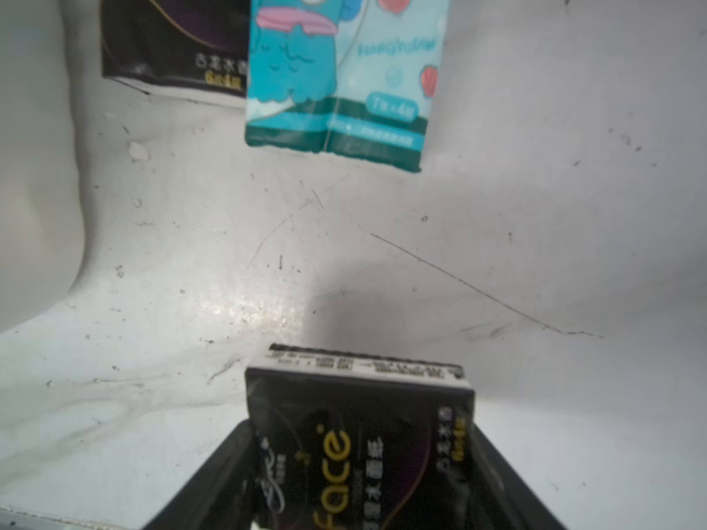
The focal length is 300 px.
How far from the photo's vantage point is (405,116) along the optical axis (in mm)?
81

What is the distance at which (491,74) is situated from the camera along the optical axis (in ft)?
0.328

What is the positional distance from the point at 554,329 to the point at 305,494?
0.348 feet

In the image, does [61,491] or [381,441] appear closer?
[381,441]

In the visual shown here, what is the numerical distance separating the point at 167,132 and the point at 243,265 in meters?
0.054

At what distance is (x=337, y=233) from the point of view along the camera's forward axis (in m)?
0.117

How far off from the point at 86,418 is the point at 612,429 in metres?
0.241

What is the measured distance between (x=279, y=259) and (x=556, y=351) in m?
0.117

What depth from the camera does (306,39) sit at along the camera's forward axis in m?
0.078

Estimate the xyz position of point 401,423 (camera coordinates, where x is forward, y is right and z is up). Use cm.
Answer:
(7.6, 1.2, -3.8)

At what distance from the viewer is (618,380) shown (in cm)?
12.0

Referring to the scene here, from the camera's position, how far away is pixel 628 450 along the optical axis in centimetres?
12.6

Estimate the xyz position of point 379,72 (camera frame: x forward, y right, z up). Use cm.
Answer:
(7.9, 0.7, 4.7)

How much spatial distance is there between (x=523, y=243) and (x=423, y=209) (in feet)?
0.130

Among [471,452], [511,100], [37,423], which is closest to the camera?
[471,452]

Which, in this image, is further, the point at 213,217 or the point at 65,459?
the point at 65,459

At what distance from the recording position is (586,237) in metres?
0.109

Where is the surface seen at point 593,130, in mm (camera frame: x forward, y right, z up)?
(101, 82, 43)

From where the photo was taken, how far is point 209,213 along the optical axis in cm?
11.9

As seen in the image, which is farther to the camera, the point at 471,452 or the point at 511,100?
the point at 511,100

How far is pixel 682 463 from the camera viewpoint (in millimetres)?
125

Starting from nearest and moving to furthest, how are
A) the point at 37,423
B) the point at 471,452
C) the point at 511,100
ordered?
the point at 471,452 < the point at 511,100 < the point at 37,423

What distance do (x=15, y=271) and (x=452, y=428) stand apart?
0.145m
